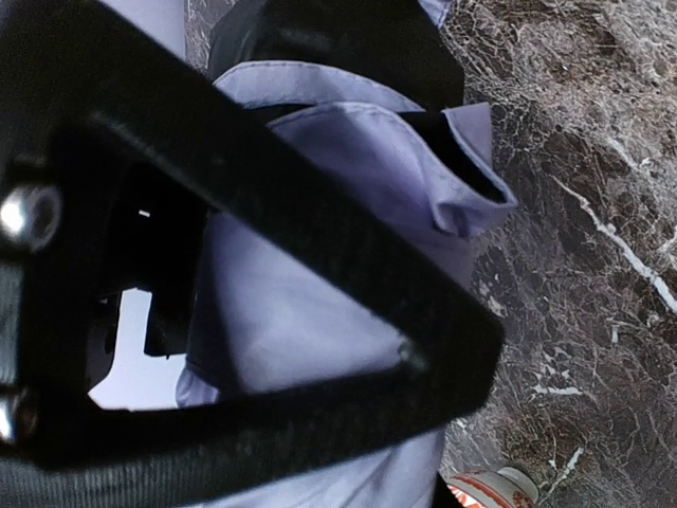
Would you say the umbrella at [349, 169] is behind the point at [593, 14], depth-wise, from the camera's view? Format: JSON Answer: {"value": false}
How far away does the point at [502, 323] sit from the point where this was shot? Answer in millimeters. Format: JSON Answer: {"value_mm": 216}
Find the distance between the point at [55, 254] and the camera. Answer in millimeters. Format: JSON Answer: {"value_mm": 33}
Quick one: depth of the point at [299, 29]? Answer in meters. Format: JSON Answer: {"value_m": 0.056}
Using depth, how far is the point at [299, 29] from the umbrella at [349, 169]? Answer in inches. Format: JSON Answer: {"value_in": 1.1}
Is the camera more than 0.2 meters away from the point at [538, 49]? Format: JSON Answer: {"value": false}
